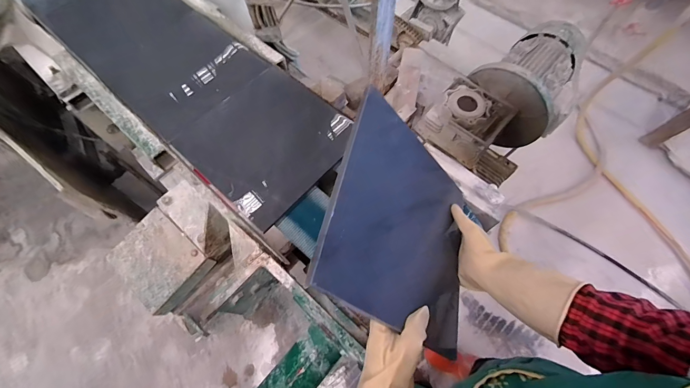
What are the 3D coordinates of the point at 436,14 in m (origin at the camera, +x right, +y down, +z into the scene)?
(0.415, -0.814, 1.415)

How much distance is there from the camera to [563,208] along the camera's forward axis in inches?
54.55

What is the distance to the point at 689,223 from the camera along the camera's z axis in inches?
55.74

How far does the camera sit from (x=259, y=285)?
66.1cm

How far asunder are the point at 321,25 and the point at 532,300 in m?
1.867

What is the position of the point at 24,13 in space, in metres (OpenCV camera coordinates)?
(-0.880, -0.495, 0.857)

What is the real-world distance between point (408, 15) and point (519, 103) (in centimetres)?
112.5

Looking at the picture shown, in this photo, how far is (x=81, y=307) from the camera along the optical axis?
121.1cm

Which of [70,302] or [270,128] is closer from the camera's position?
[270,128]

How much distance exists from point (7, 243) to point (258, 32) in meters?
1.430

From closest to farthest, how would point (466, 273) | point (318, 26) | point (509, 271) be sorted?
point (509, 271) → point (466, 273) → point (318, 26)

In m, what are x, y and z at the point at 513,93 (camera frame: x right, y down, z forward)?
(0.329, -0.196, 0.610)

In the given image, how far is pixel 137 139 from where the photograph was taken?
2.285ft

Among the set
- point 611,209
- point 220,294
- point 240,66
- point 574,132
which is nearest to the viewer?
point 220,294

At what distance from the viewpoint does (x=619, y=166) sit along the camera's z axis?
1574mm

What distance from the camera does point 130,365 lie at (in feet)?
3.732

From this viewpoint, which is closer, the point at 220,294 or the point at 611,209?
the point at 220,294

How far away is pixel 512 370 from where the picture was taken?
1.254ft

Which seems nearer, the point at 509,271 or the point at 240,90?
the point at 509,271

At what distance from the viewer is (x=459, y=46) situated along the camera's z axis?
1783 millimetres

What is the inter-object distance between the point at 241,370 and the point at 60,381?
0.639 meters

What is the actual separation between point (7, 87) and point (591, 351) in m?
2.079

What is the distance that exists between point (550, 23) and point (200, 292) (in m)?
1.235
